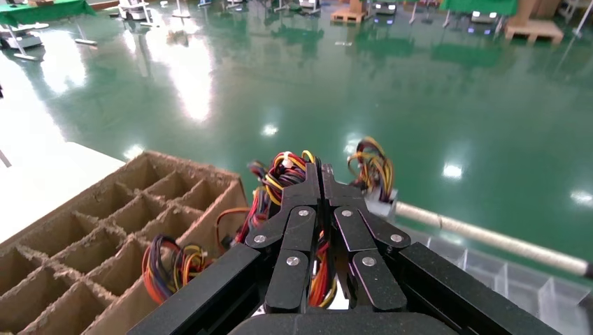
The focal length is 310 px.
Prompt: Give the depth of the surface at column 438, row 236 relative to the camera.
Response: Maybe 708 millimeters.

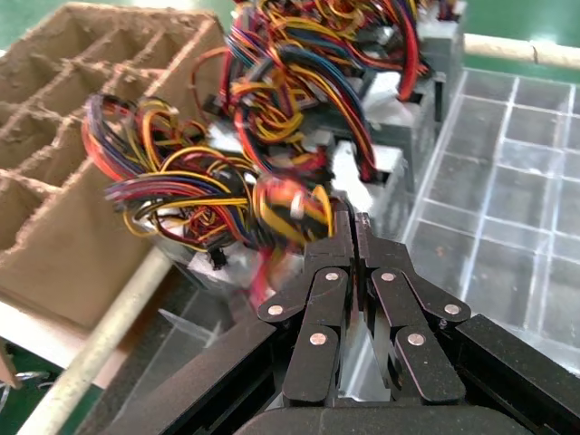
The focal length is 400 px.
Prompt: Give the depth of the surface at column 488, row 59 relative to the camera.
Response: Maybe 597 millimeters.

